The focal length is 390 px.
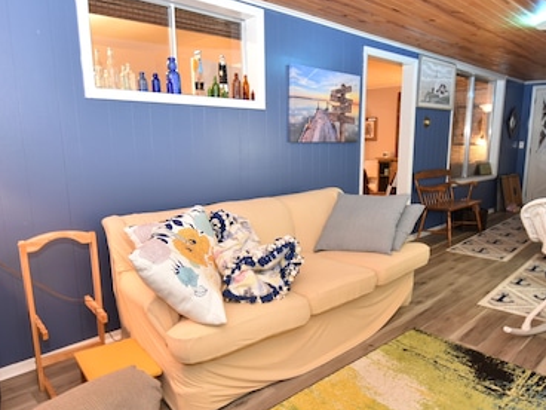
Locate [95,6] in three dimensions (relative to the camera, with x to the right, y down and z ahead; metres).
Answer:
(-1.07, -1.21, 2.44)

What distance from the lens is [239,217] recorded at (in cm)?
247

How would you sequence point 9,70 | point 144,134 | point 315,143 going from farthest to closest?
1. point 315,143
2. point 144,134
3. point 9,70

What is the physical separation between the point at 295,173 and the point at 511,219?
431cm

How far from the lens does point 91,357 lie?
1.91 meters

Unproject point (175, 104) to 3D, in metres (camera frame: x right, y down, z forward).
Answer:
(-0.64, -0.67, 2.64)

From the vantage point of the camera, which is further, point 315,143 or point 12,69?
point 315,143

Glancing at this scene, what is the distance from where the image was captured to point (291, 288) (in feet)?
7.14

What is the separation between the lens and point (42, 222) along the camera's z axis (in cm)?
222

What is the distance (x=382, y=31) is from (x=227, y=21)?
1.61 metres

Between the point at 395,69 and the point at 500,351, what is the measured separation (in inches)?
188

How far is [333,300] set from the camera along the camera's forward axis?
85.8 inches

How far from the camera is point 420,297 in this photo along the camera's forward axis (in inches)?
124

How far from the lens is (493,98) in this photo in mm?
6125

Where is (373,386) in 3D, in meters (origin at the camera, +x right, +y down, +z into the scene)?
(0.53, 0.95, 2.04)

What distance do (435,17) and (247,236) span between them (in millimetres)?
2484

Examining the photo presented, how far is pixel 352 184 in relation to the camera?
4073mm

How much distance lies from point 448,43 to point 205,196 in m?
3.18

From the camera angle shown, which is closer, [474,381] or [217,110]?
[474,381]

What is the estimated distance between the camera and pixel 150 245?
1747 mm

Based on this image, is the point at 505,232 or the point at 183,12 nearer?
the point at 183,12

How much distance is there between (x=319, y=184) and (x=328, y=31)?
1.37 meters

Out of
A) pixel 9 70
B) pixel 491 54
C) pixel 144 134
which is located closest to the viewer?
pixel 9 70
